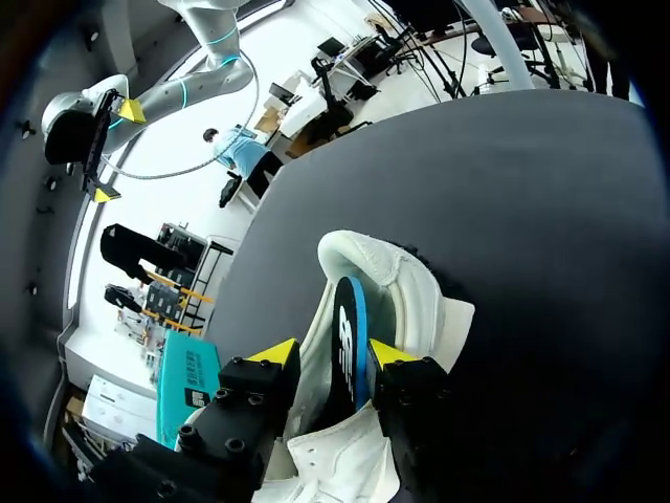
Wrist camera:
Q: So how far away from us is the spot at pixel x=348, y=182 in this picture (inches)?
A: I'd estimate 15.1 inches.
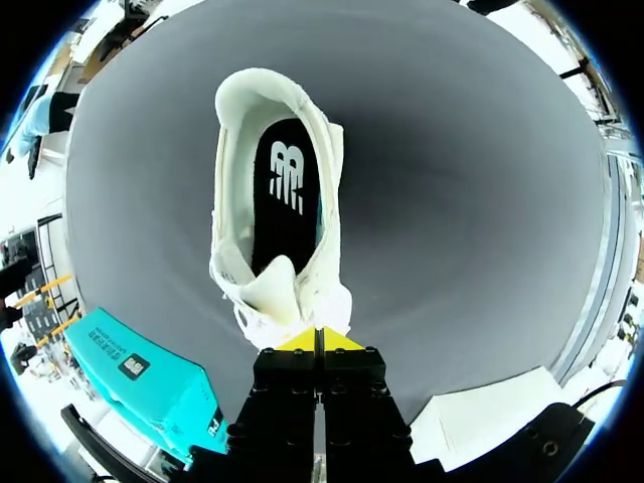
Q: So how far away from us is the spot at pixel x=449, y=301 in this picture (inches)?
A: I'd estimate 8.5 inches.
